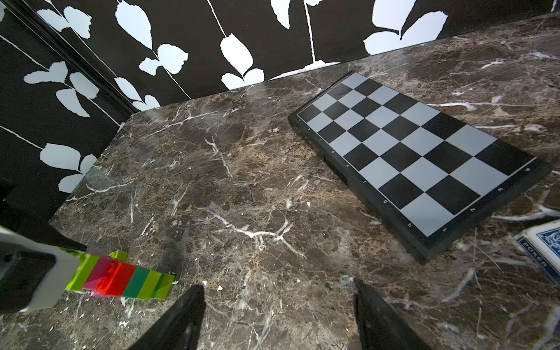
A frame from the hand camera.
camera range to the spot at [499, 38] ... 315 mm
the spot at [337, 100] vs the spot at [208, 54] nearer ... The spot at [337, 100]
deeper of the spot at [427, 120] and the spot at [494, 53] ... The spot at [494, 53]
camera range to the spot at [319, 184] ... 298 mm
sensor-to-spot at [290, 228] distance ... 277 mm
